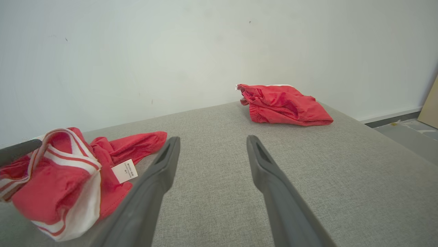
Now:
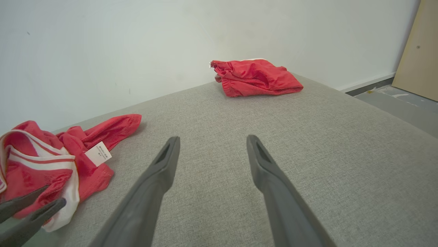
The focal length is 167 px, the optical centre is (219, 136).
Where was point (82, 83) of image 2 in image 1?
[110, 91]
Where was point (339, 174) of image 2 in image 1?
[377, 227]
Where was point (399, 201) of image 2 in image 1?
out of view
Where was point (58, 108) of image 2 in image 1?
[83, 112]
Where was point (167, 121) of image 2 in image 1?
[191, 141]
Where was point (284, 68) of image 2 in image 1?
[313, 98]
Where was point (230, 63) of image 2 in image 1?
[259, 90]
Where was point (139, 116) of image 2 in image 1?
[165, 133]
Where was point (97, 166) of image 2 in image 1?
[120, 183]
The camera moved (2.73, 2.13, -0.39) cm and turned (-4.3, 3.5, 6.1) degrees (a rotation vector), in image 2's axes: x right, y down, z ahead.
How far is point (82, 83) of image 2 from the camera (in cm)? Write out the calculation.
Same point in image 1: (110, 91)
Lens distortion: small
With the camera's turn undone = (110, 91) rotated by (4.3, -3.5, -6.1) degrees = (87, 88)
Shift in x = 87 - 82 = 5 px, too small to triangulate
Depth by eye ≈ 54.2 cm
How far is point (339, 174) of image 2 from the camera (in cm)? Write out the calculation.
Same point in image 1: (377, 227)
Lens distortion: too large to triangulate
Depth by eye ≈ 17.8 cm
